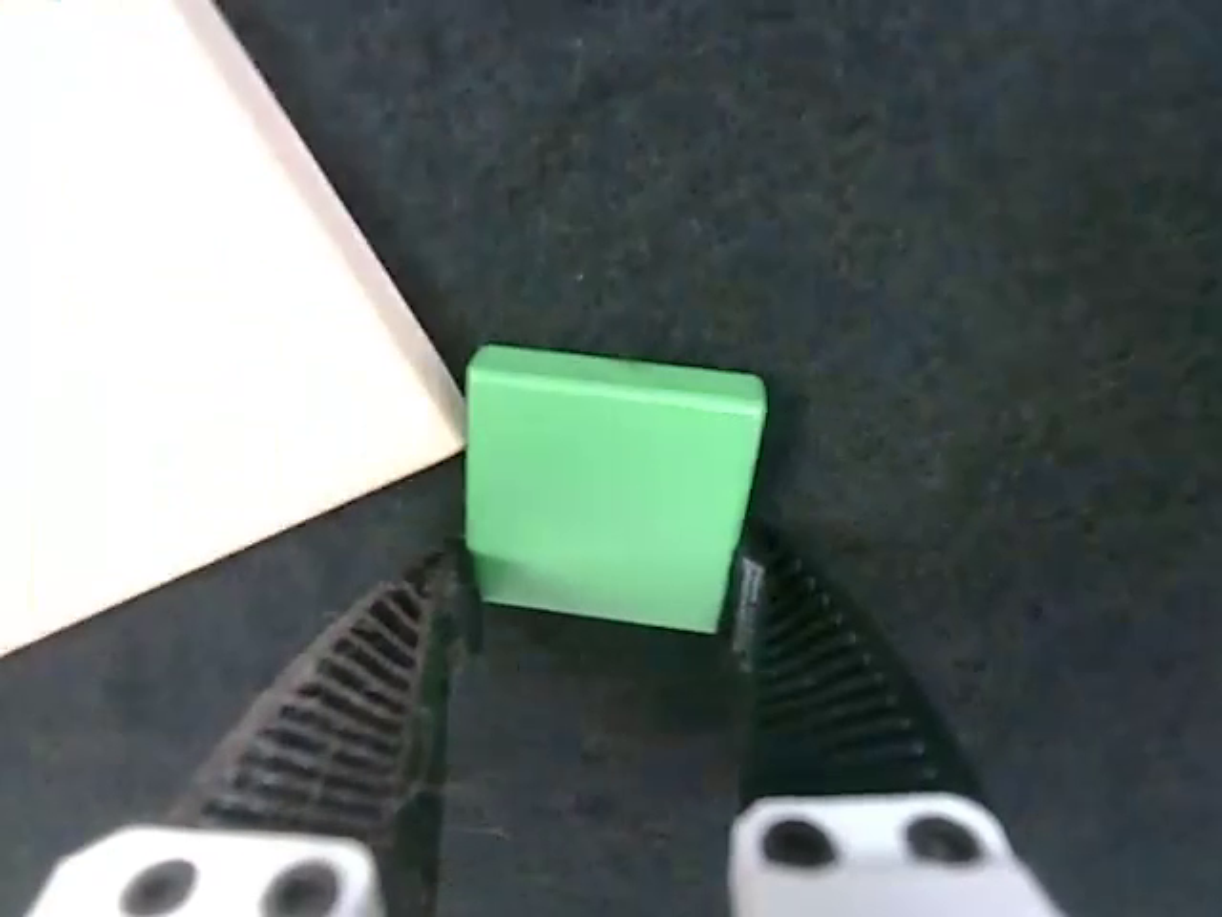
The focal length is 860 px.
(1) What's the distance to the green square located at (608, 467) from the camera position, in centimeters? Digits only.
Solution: 10.8
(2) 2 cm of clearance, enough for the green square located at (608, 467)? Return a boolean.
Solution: False
